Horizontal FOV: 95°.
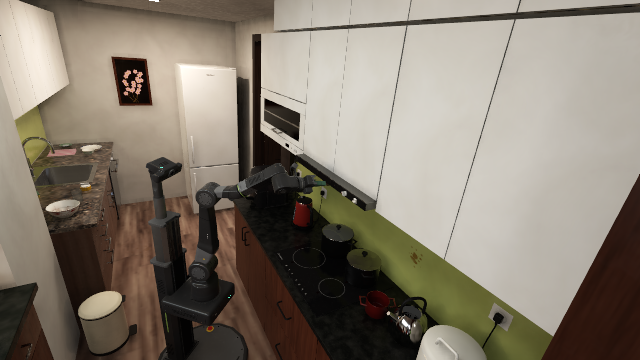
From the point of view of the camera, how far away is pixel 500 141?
806 millimetres

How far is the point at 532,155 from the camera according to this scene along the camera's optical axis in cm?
74.3

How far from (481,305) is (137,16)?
4.231 meters

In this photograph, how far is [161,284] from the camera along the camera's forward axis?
5.243ft

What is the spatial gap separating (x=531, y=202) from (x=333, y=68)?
103.4cm

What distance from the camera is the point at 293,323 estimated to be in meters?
1.703

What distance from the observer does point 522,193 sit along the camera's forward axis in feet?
2.540

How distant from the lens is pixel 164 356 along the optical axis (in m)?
1.858

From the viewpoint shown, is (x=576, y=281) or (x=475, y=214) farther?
(x=475, y=214)

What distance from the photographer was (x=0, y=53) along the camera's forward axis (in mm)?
1712

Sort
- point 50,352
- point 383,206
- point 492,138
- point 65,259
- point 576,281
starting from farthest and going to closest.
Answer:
point 65,259
point 50,352
point 383,206
point 492,138
point 576,281

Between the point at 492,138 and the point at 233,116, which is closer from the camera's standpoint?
the point at 492,138

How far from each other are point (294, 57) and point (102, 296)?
6.879ft

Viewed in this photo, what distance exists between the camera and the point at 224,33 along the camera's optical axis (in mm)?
3872

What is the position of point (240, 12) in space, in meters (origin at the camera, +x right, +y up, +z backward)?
(-0.773, 1.629, -2.881)

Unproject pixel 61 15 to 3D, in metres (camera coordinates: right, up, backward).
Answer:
(-2.680, 1.705, -3.071)

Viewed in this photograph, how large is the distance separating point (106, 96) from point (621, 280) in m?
4.417

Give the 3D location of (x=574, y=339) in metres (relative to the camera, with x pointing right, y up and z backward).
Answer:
(0.408, -0.256, -0.475)

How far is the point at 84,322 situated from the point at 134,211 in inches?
85.66

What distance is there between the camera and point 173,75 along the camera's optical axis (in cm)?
376.3

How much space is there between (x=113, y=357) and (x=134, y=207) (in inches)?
91.94

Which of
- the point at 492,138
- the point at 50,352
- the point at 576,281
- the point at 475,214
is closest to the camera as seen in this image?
the point at 576,281
